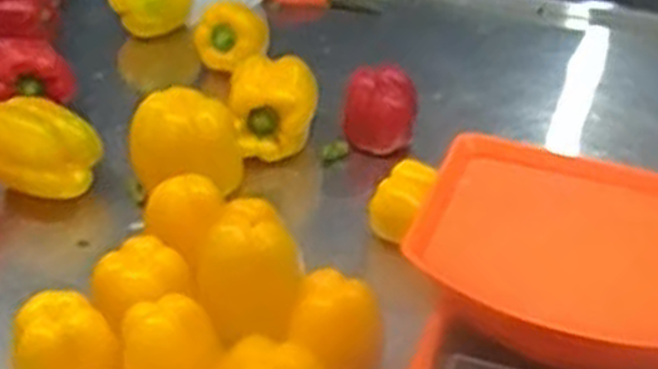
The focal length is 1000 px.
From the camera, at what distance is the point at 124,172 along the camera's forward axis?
0.989 metres

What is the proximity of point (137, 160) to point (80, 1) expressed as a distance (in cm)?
38.7

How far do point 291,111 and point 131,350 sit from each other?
13.69 inches

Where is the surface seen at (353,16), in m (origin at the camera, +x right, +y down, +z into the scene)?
(0.033, -0.218, 1.310)

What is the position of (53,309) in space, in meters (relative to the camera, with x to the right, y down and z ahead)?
(-0.205, 0.094, 0.763)

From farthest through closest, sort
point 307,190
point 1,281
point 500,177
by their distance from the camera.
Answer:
1. point 307,190
2. point 1,281
3. point 500,177

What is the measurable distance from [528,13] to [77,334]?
28.88 inches

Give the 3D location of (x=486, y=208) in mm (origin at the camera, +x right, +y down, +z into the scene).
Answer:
(128, 20, 807)

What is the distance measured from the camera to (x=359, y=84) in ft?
3.386

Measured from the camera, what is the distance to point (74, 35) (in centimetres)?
123.6

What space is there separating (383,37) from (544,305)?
59.8cm

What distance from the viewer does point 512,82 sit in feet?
3.844

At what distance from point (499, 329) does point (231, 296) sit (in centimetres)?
22.3

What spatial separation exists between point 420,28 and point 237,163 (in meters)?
0.384

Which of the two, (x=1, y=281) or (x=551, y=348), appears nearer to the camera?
(x=551, y=348)

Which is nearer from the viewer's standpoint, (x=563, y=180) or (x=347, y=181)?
(x=563, y=180)

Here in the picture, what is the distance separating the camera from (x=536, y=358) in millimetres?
735

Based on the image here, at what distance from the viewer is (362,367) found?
0.822 meters

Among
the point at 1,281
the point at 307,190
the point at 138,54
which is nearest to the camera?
the point at 1,281

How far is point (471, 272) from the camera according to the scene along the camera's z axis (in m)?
0.772

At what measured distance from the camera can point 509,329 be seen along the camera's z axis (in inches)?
28.98

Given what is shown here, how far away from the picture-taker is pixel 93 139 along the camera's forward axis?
3.260 feet

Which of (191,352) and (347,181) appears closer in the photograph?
(191,352)
